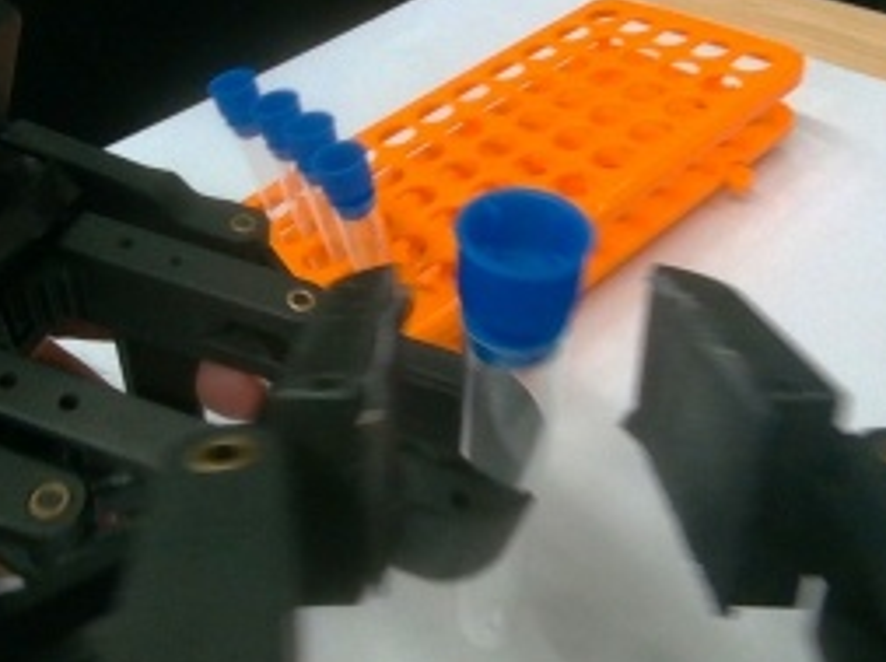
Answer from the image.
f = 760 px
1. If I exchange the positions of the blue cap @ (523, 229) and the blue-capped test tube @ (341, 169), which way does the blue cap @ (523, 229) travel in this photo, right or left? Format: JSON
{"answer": "left"}
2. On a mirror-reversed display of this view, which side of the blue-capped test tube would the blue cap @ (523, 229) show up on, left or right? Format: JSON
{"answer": "left"}
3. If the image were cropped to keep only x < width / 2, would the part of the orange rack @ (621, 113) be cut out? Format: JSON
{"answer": "yes"}
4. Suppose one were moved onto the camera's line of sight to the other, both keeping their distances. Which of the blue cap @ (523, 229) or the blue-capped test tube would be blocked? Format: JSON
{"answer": "the blue-capped test tube"}
